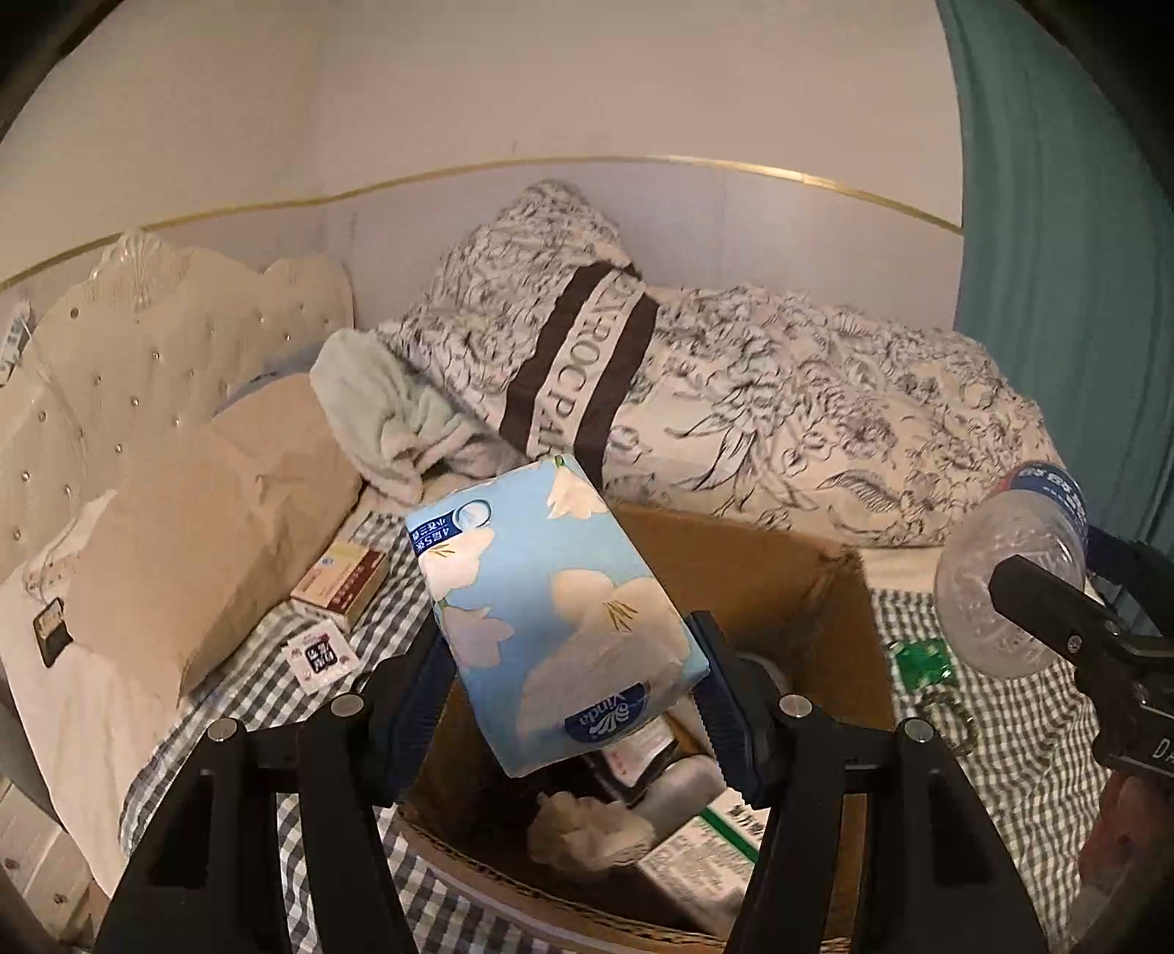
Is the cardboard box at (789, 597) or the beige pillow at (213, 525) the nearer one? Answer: the cardboard box
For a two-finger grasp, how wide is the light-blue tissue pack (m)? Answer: 0.049 m
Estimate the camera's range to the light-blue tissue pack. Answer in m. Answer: 0.092 m
